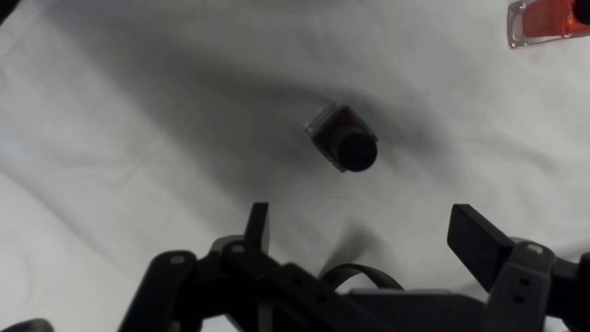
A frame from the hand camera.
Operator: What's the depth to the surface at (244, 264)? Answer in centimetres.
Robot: 10.6cm
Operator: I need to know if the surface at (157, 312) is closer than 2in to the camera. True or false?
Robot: false
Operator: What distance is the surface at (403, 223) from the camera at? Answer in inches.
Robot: 9.3in
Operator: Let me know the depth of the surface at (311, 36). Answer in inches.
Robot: 8.0in
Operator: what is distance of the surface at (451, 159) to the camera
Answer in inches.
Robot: 8.8in
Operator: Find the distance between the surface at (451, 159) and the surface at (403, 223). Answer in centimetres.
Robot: 5.4cm
